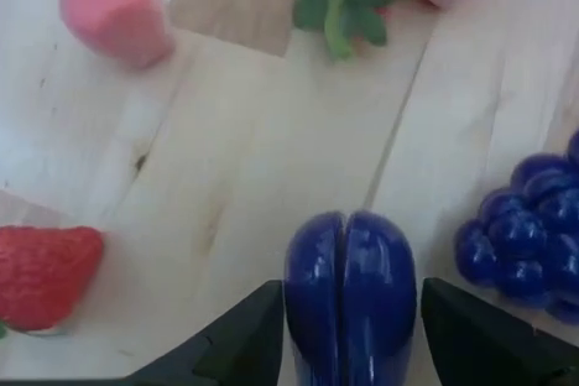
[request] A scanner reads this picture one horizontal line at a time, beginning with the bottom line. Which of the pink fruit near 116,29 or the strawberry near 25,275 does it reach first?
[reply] The strawberry.
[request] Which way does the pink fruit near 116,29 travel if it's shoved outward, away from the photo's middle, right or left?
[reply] Left.
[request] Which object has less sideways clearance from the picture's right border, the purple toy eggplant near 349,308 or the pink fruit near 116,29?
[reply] The purple toy eggplant.
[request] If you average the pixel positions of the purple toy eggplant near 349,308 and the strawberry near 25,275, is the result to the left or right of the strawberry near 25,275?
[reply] Right.
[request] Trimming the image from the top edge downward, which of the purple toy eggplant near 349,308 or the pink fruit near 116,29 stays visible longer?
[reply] The purple toy eggplant.
